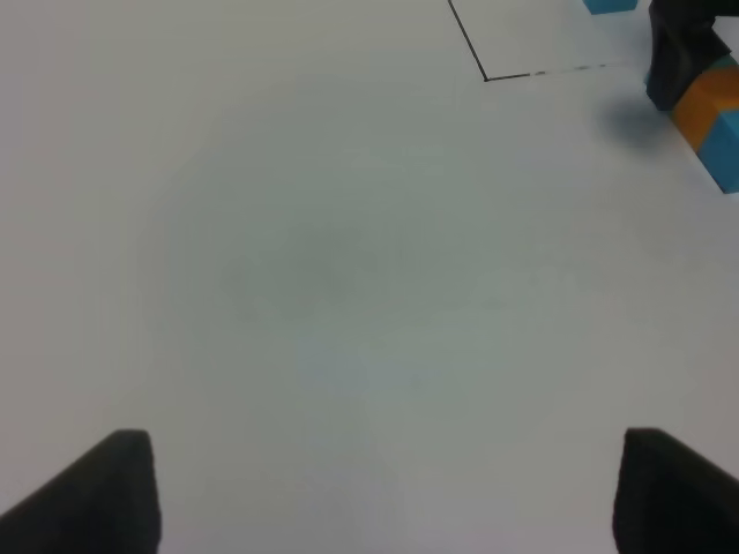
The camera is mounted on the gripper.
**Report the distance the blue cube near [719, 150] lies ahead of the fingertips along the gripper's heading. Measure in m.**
0.380 metres

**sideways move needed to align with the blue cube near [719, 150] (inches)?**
9.3 inches right

